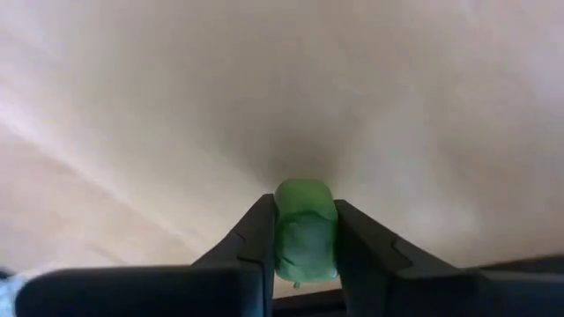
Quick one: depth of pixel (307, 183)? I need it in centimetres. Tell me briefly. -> Somewhere near 9.8 cm.
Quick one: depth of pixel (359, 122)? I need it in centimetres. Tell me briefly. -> Somewhere near 8.6 cm.
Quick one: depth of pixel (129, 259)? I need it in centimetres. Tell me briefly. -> Somewhere near 17.3 cm.
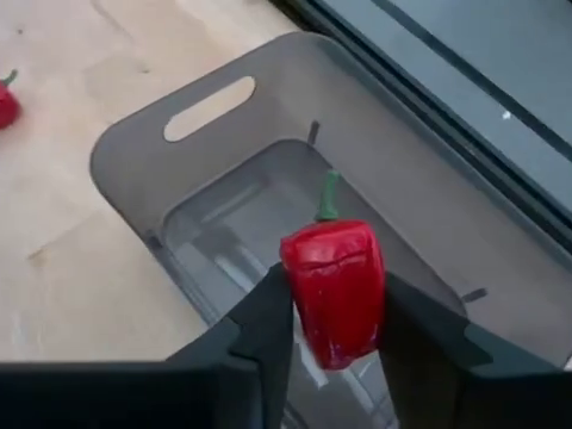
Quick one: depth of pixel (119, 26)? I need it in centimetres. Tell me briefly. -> Somewhere near 29.9 cm.
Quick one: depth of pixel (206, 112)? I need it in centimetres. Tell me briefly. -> Somewhere near 27.2 cm.
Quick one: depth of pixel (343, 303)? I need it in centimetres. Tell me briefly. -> Somewhere near 9.0 cm.
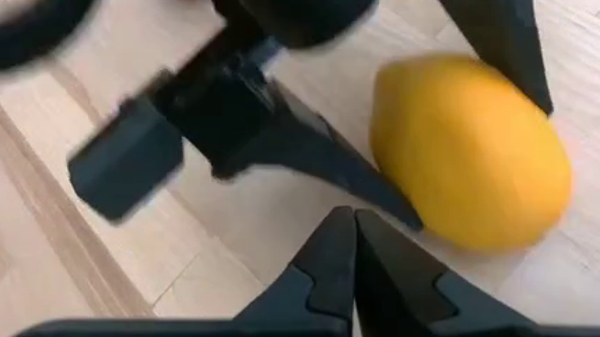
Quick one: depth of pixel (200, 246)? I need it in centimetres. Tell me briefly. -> Somewhere near 22.2 cm.
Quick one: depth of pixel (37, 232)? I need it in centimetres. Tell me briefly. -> Somewhere near 25.6 cm.
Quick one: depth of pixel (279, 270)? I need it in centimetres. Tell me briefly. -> Somewhere near 20.6 cm.
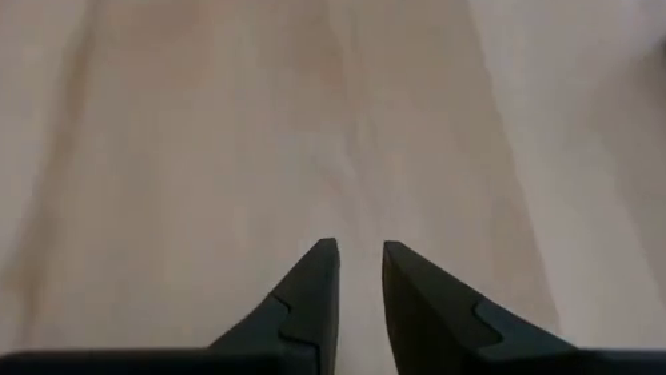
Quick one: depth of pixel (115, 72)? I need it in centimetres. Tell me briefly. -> Somewhere near 18.4 cm.
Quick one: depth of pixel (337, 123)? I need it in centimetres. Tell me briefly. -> Somewhere near 18.8 cm.
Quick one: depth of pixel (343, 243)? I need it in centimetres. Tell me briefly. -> Somewhere near 16.5 cm.
